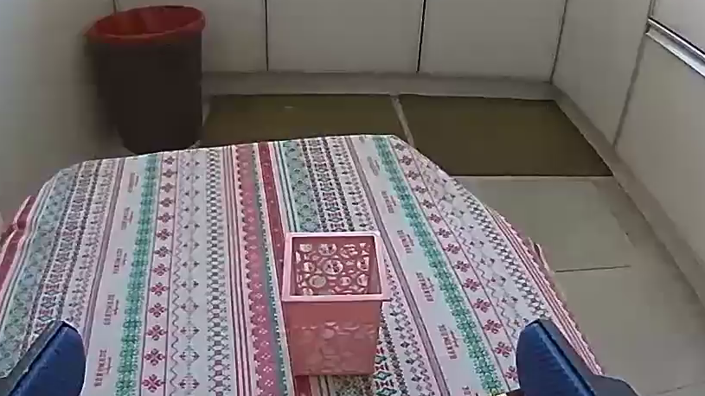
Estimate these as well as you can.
<question>I'm curious how wide the square pink perforated plastic holder at pixel (332, 303) is. [centimetres]</question>
<answer>about 7 centimeters</answer>
